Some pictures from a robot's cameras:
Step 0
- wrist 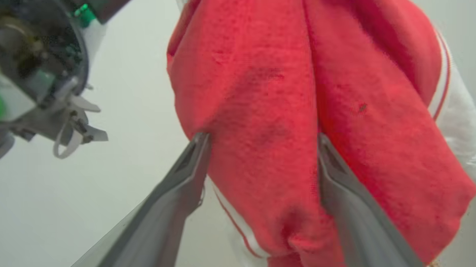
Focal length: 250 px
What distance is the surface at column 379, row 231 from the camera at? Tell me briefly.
Depth: 6.3 cm.

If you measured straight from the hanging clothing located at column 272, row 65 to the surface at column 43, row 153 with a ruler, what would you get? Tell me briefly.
I'd say 73.1 cm.

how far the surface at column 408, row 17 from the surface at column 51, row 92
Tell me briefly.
It's about 13.0 cm.

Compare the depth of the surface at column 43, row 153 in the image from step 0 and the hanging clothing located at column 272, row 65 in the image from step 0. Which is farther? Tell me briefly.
Probably the surface at column 43, row 153 in the image from step 0.

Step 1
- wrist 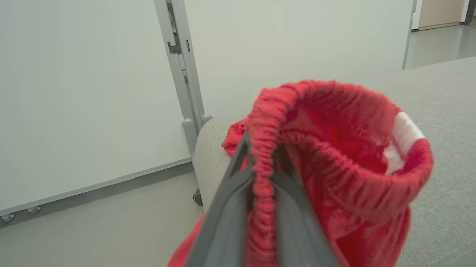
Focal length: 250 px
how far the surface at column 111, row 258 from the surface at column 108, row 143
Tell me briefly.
Somewhere around 37.0 cm.

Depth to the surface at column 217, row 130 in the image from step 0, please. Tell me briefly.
Estimated at 10.5 cm.

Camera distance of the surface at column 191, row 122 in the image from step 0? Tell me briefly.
Approximately 11.1 cm.

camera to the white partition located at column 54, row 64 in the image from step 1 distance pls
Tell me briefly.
72.8 cm or so.

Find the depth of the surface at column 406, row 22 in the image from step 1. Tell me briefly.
Roughly 100.1 cm.

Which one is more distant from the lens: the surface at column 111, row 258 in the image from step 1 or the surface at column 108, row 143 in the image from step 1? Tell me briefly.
My answer is the surface at column 108, row 143 in the image from step 1.

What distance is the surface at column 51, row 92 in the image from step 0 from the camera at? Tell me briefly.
About 7.9 cm.

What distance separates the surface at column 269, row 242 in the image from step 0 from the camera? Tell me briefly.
Maybe 11.1 cm.

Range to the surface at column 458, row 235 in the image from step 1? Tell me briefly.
Roughly 25.8 cm from the viewpoint.

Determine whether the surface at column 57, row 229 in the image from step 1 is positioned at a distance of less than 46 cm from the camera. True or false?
false

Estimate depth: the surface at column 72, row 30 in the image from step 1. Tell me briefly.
Roughly 70.8 cm.

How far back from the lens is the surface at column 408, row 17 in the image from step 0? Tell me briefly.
Around 9.3 cm.

